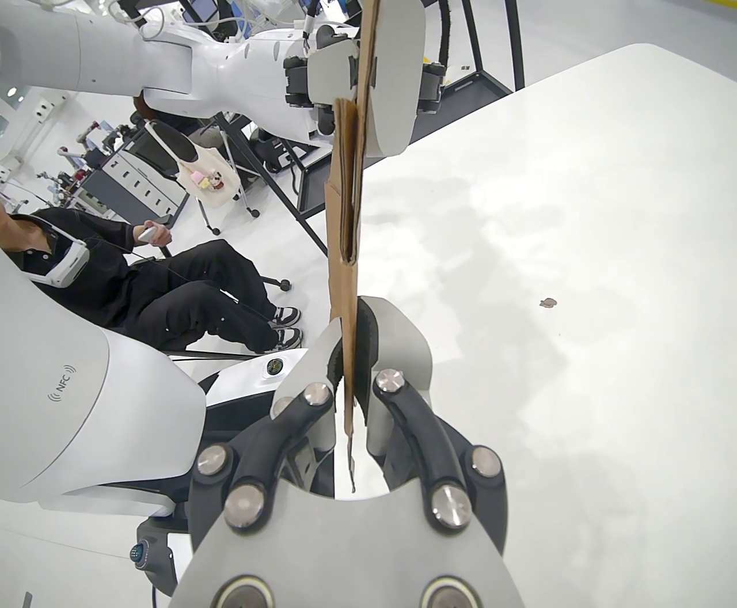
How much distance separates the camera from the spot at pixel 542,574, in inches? It's about 7.2 in away.
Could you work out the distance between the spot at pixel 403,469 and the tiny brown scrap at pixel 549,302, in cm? I'd say 27.2 cm.
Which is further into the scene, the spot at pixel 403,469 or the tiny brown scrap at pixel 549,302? The tiny brown scrap at pixel 549,302 is the more distant one.
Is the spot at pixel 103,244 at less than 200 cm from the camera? yes
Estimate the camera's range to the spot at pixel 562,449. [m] About 0.214 m from the camera.
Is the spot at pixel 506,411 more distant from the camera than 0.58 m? no
